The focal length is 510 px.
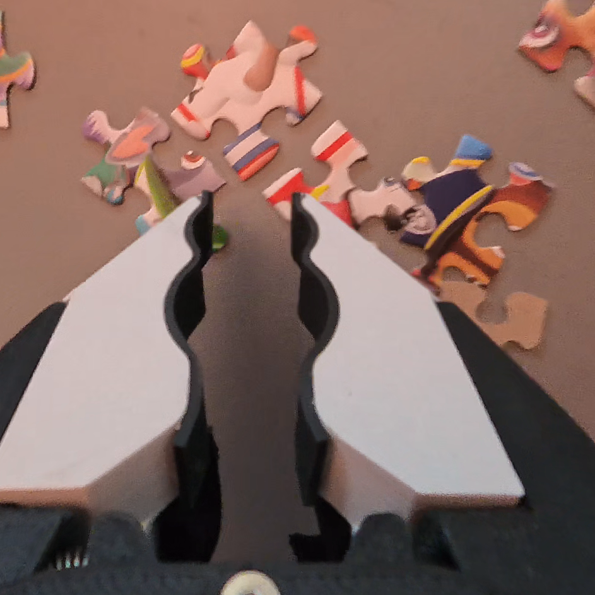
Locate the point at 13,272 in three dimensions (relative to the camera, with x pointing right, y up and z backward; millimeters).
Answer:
(-103, 10, -175)

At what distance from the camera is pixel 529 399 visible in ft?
0.263

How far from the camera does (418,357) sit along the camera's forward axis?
0.086 m

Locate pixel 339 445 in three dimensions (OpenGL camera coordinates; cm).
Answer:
(0.5, -1.9, -7.1)

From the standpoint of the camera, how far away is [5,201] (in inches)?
6.67

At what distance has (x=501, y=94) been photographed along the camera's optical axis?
159 mm

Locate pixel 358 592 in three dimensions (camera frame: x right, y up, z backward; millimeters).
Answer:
(6, -29, -54)

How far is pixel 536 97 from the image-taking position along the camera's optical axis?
15.9 centimetres

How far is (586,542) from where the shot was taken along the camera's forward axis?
6.4 cm

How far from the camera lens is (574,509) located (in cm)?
6.7

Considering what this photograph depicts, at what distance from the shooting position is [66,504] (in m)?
0.063

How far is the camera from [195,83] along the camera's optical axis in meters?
0.160
